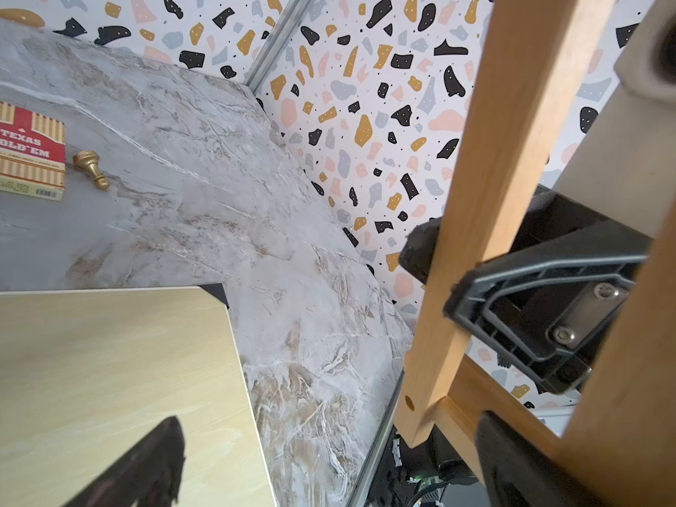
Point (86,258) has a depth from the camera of 29cm.
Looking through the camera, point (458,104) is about 58cm away.
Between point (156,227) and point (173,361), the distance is 16cm.
